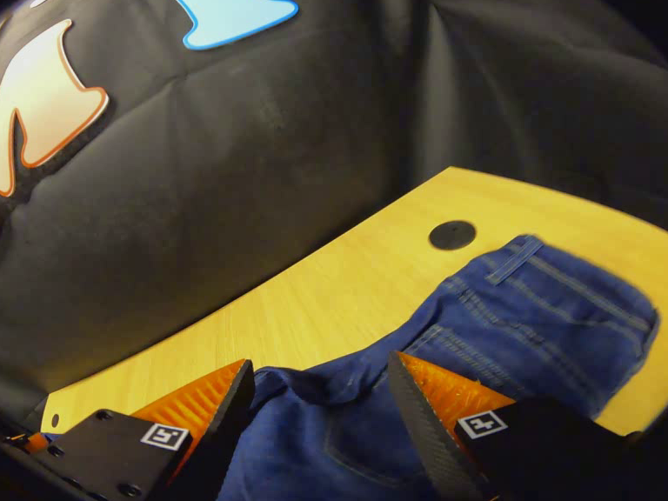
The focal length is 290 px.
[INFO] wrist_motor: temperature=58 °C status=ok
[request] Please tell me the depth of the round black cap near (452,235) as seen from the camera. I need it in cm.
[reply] About 31.9cm
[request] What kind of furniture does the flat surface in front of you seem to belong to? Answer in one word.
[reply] Table
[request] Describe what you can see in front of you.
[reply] A pair of blue jeans lies on a yellowish, wood-look tabletop, partly between my two black and orange gripper fingers. Behind the table hangs a dark sheet of material, with some light-coloured cut-out shapes near the top left.
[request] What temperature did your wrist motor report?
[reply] 58 °C
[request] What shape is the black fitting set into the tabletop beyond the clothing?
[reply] Round, like a flat disc
